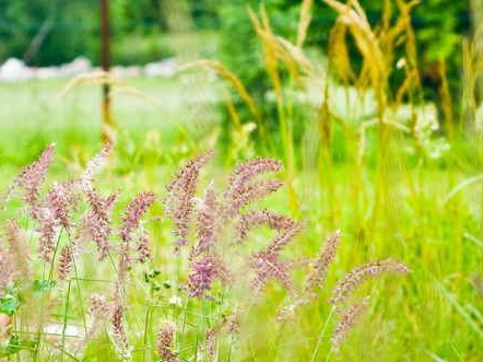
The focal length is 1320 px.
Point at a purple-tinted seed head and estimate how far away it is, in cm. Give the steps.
Pixel: (184, 198)
Edges: (175, 253), (196, 155)
Size in the image = sqrt((196 - 175)**2 + (253 - 155)**2) = 100 px
True size ~ 9.7 cm
Distance from the camera = focal length * true size / size in the image = 1320 * 9.7 / 100 = 128.0 cm
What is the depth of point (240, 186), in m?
1.276
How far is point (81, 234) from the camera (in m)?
1.316
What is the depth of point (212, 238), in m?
1.243
